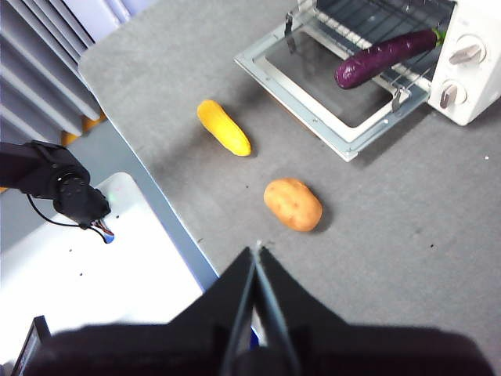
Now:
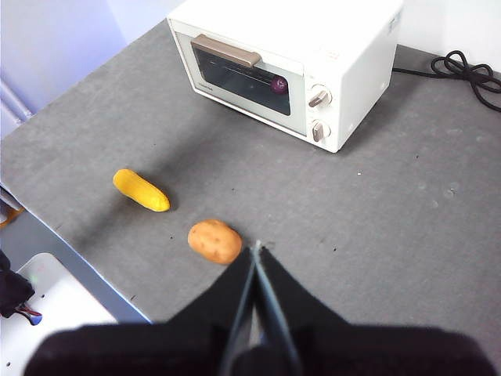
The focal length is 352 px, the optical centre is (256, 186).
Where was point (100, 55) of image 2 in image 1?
out of view
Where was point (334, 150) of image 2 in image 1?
[462, 123]
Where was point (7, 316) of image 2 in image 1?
[84, 229]
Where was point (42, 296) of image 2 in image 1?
[117, 216]
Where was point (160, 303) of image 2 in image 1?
[225, 253]
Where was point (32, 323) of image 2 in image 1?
[105, 241]
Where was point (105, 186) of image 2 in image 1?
[188, 115]
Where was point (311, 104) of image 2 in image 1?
[452, 60]
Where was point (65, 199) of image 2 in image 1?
[148, 121]
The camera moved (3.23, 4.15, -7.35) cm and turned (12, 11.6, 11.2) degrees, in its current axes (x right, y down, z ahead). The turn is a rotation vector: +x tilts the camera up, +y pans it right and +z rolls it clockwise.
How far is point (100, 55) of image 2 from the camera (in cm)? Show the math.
Same point in image 1: out of view, so can't triangulate
Estimated depth ≈ 155.8 cm
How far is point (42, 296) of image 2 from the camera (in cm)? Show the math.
Same point in image 1: (117, 216)
Lens distortion: small
Corrected for the turn = (117, 216) rotated by (-12, -11.6, -11.2) degrees = (34, 340)
Shift in y = 340 − 296 = 44 px
Pixels from centre = 340 − 186 = 154 px
Depth = (focal length × move down − pixels from centre × move ahead) ÷ shift = (352 × 4.15 − 154 × (-7.35)) ÷ 44 = (1460.8 − (-1131.9)) ÷ 44 = 2592.7 ÷ 44 = 58.9 cm
